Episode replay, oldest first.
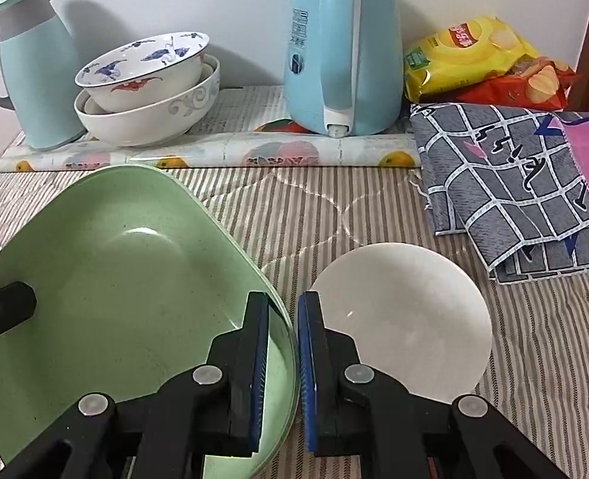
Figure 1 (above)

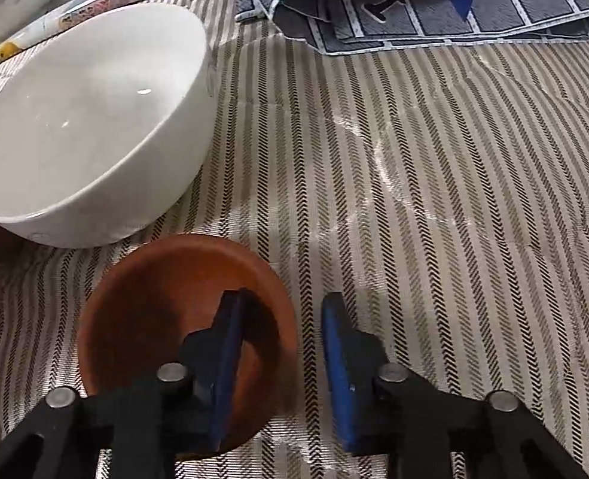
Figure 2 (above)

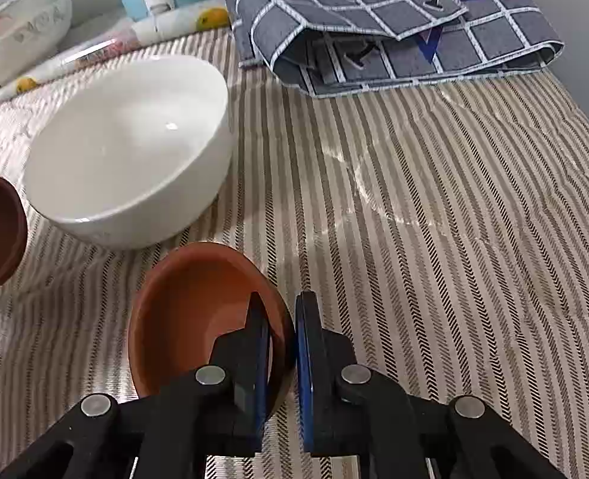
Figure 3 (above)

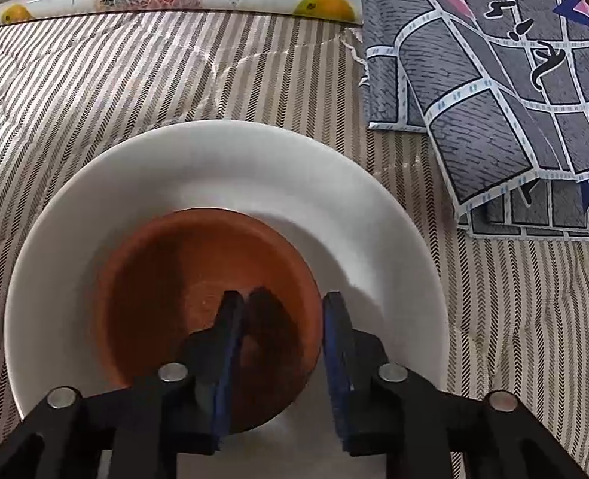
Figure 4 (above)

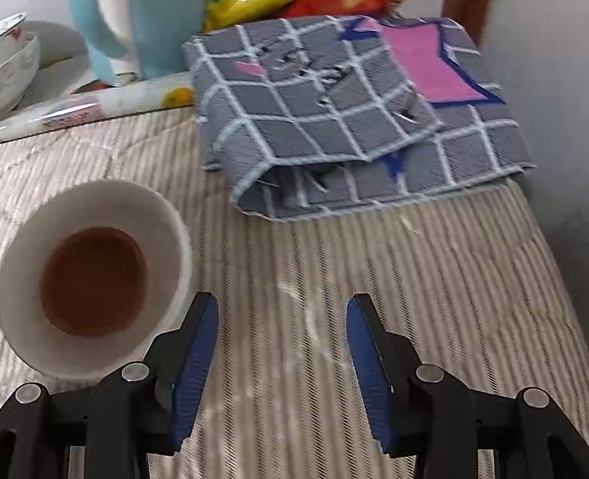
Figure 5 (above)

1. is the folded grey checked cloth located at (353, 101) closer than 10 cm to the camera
nope
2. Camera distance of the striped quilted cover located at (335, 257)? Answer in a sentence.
Relative to the camera, the striped quilted cover located at (335, 257) sits at a depth of 25 cm.
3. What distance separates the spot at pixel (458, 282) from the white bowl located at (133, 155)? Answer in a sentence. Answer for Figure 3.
Measured point to point, the spot at pixel (458, 282) and the white bowl located at (133, 155) are 20 cm apart.
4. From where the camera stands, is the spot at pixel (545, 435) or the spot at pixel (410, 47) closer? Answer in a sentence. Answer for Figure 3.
Looking at the spot at pixel (545, 435) and the spot at pixel (410, 47), what sits nearer the lens is the spot at pixel (545, 435).
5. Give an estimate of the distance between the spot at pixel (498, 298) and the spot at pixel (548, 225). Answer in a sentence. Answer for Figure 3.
The vector from the spot at pixel (498, 298) to the spot at pixel (548, 225) has a length of 6 cm.
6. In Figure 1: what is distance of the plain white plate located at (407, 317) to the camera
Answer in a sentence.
Along the camera's viewing axis, the plain white plate located at (407, 317) is 27 cm out.
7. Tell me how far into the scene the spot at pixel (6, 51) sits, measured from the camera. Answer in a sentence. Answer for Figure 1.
The spot at pixel (6, 51) is at a depth of 33 cm.
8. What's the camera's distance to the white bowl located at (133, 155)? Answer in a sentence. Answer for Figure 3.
Seen from the camera, the white bowl located at (133, 155) lies at a depth of 21 cm.
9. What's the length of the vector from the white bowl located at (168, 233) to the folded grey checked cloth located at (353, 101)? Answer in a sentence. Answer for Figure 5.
The estimated distance from the folded grey checked cloth located at (353, 101) to the white bowl located at (168, 233) is 18 cm.
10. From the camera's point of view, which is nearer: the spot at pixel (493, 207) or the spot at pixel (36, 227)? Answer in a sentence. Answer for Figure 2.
Of the spot at pixel (36, 227) and the spot at pixel (493, 207), the one nearer the lens is the spot at pixel (36, 227).
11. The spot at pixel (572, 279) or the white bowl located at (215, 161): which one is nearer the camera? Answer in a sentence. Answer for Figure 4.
Between the spot at pixel (572, 279) and the white bowl located at (215, 161), the one closer to the camera is the white bowl located at (215, 161).
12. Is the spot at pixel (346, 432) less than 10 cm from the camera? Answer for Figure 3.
yep
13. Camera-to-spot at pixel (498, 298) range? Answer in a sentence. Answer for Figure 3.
The spot at pixel (498, 298) is at a depth of 16 cm.
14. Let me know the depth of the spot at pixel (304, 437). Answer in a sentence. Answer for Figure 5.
The camera's distance to the spot at pixel (304, 437) comes out to 18 cm.
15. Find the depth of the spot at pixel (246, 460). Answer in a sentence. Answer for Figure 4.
The range from the camera to the spot at pixel (246, 460) is 10 cm.
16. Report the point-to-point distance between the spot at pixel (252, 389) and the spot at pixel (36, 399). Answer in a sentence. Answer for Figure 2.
The spot at pixel (252, 389) and the spot at pixel (36, 399) sit about 11 cm from each other.
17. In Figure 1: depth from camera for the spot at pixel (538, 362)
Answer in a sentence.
The picture puts the spot at pixel (538, 362) at a depth of 24 cm.
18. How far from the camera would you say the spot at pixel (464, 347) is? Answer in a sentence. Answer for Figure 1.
The estimated depth of the spot at pixel (464, 347) from the camera is 22 cm.
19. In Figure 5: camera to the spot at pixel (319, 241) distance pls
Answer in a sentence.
Relative to the camera, the spot at pixel (319, 241) sits at a depth of 25 cm.
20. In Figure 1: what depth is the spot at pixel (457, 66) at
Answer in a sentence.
The depth of the spot at pixel (457, 66) is 38 cm.
